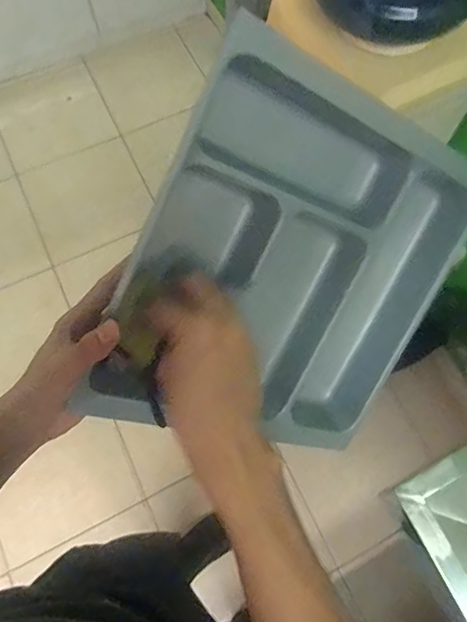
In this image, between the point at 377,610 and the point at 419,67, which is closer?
the point at 419,67

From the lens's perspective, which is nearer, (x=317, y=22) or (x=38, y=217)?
(x=317, y=22)

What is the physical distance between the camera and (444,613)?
128.5 cm

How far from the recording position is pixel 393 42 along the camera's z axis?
75.6cm

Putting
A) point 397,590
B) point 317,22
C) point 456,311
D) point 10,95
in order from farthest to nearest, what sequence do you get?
point 10,95
point 397,590
point 456,311
point 317,22

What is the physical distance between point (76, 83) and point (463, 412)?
1844mm

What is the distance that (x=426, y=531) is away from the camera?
26.16 inches

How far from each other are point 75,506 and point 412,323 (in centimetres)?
136.6

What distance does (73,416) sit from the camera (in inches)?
17.01

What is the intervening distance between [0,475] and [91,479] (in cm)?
125.7

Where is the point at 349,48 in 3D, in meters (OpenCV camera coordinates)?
(0.200, -0.455, 0.824)

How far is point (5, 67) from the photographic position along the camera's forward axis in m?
1.913

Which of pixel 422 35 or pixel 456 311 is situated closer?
pixel 422 35

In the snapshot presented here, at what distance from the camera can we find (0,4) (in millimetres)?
1713

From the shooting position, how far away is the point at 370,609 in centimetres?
138.4

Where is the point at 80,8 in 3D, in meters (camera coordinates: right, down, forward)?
(-0.584, -1.157, 1.845)

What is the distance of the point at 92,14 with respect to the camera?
6.163ft

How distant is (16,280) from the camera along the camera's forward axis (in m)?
1.751

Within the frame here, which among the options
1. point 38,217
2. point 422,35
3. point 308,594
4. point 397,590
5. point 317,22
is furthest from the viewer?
point 38,217

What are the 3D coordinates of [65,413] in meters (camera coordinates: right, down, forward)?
(-0.138, 0.083, 0.420)

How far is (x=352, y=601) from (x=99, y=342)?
4.411 feet

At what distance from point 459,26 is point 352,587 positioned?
138.1cm

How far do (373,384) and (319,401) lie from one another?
0.215 feet
